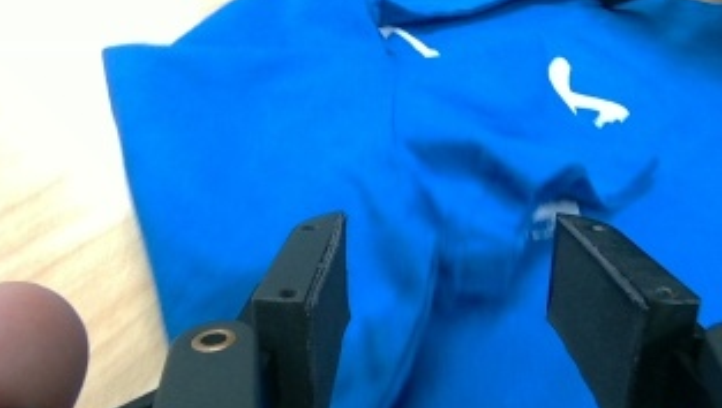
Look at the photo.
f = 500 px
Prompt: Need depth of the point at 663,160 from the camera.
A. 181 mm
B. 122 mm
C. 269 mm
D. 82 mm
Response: A

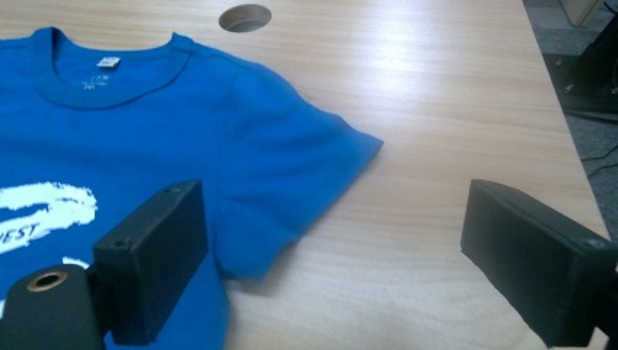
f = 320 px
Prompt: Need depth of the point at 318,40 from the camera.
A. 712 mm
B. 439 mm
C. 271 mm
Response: C

